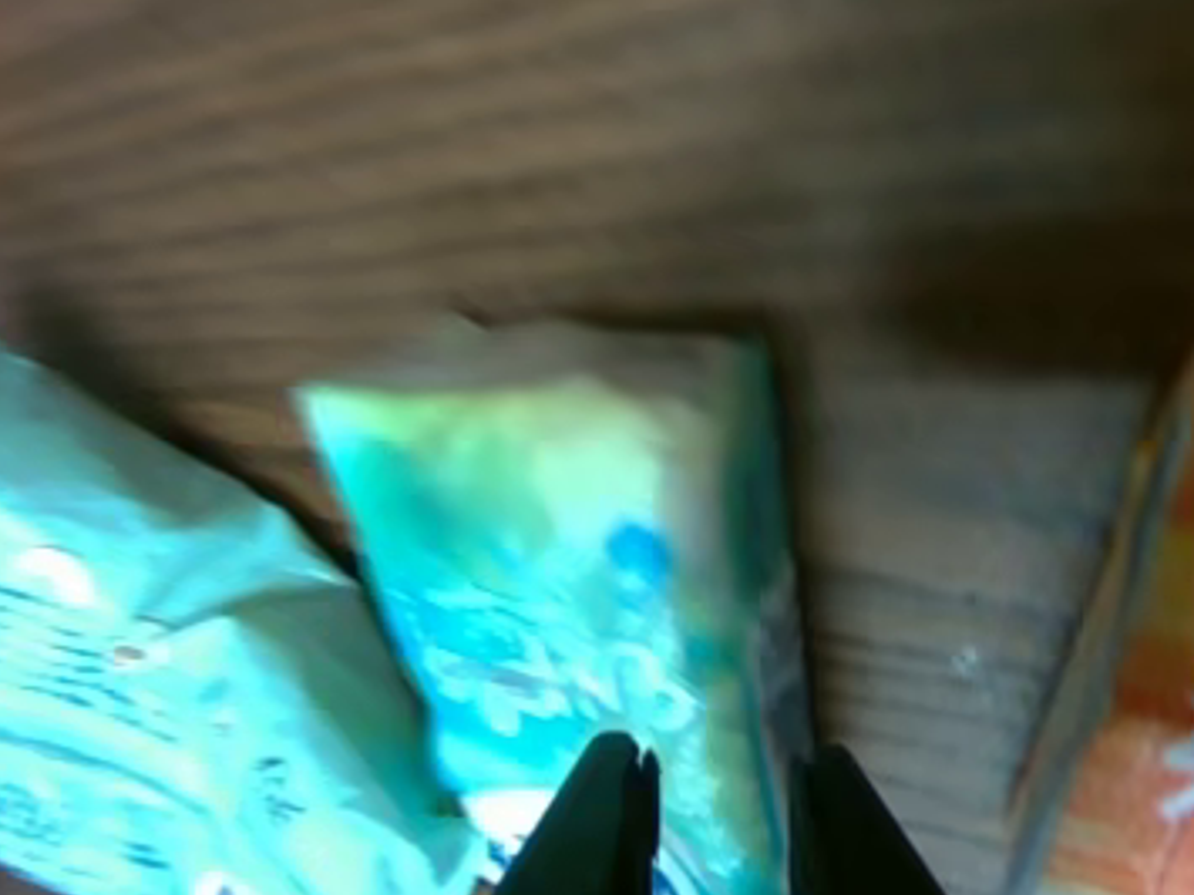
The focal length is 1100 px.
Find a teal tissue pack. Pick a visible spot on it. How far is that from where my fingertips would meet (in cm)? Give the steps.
Where the fingertips would meet: pixel (748, 797), depth ~ 9.5 cm
Teal tissue pack: pixel (99, 664), depth ~ 15.5 cm
Ahead = object depth - fingertip depth = 15.5 - 9.5 = 6.0 cm
Right of the fingertips ~ -9.3 cm
Down from the fingertips ~ 0.4 cm
Straight-line distance = sqrt(ahead**2 + right**2 + down**2) = sqrt(6.0**2 + (-9.3)**2 + 0.4**2) = 11.1 cm
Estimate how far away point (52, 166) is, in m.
0.168
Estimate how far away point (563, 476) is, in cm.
11.1
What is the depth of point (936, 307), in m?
0.123
